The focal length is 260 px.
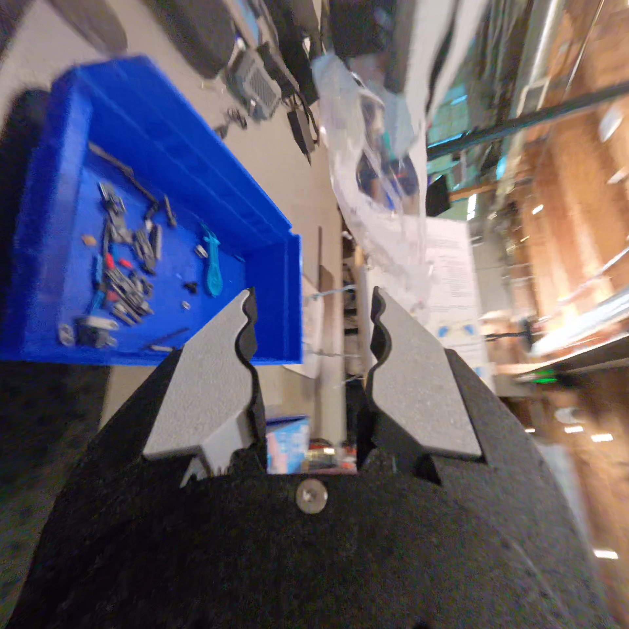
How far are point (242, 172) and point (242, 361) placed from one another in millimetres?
273

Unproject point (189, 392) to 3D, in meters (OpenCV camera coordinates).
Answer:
(-0.035, 0.022, 0.074)

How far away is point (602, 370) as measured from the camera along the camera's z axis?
427.2 cm

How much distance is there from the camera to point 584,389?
481.0 cm

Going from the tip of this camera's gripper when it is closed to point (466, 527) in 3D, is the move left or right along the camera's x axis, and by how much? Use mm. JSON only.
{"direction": "right", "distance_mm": 26}

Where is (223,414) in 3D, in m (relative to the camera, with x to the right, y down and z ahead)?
(-0.023, 0.026, 0.068)

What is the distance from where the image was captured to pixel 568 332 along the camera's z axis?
3.84 metres

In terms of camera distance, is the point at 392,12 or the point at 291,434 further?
the point at 291,434

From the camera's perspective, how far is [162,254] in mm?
301

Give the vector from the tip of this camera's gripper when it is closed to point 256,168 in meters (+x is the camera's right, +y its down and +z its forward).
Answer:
(-0.114, -0.271, 0.364)

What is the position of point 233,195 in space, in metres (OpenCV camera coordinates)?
(-0.100, -0.146, 0.323)

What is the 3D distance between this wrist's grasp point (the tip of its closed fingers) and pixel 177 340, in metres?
0.23

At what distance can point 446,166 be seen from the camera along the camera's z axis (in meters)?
4.49

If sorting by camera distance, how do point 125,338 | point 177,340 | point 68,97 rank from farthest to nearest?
point 177,340, point 125,338, point 68,97

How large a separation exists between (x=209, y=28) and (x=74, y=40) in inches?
7.99

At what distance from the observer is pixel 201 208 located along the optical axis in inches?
13.36

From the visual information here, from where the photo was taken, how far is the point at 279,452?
324 millimetres

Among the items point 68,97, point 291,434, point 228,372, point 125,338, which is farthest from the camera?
point 291,434

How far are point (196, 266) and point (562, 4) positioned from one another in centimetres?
579.4

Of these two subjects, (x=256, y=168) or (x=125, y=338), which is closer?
(x=125, y=338)

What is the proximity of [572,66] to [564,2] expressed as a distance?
790 mm

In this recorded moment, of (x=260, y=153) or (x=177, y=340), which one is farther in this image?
(x=260, y=153)

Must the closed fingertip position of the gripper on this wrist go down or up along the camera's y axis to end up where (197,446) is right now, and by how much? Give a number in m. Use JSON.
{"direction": "down", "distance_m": 0.045}

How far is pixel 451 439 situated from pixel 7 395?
0.892 feet

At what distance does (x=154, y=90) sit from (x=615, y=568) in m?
8.18

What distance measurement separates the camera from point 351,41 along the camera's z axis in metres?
0.13

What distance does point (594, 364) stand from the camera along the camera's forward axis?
3.67 meters
